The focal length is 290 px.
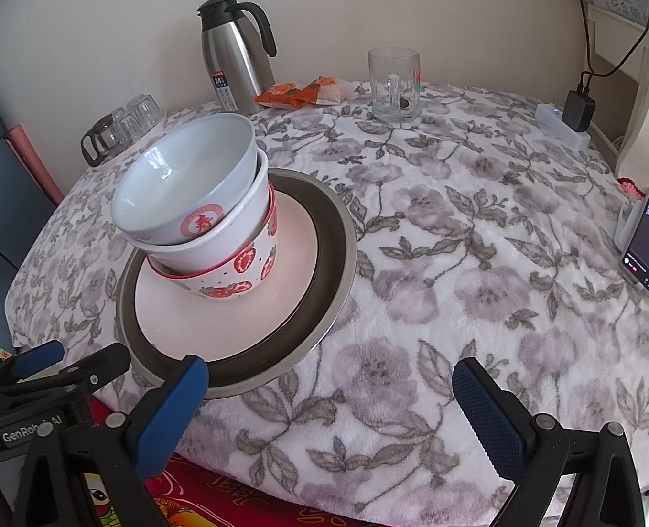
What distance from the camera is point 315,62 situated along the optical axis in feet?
1.820

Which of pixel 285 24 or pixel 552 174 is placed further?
pixel 285 24

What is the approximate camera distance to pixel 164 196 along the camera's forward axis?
0.631 feet

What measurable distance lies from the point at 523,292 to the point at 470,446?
0.146m

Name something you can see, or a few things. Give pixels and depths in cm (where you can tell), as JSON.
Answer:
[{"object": "glass mug", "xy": [394, 83]}, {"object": "steel flask", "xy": [235, 63], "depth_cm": 45.0}, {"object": "floral cloth", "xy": [466, 245], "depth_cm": 26.9}]

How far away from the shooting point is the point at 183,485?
6.85 inches

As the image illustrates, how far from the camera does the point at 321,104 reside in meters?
0.490

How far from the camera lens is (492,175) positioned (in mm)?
319

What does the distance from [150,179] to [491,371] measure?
31.1 centimetres

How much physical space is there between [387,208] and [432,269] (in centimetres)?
9.1

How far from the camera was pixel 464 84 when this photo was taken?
1.657ft

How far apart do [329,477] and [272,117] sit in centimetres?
55.9

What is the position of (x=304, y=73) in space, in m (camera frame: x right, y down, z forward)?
(-0.047, -0.442, 0.581)

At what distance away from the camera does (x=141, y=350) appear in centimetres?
19.9

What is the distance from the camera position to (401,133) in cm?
39.7

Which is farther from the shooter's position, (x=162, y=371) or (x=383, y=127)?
(x=383, y=127)

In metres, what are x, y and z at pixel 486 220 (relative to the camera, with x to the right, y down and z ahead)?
(0.175, -0.047, 0.282)
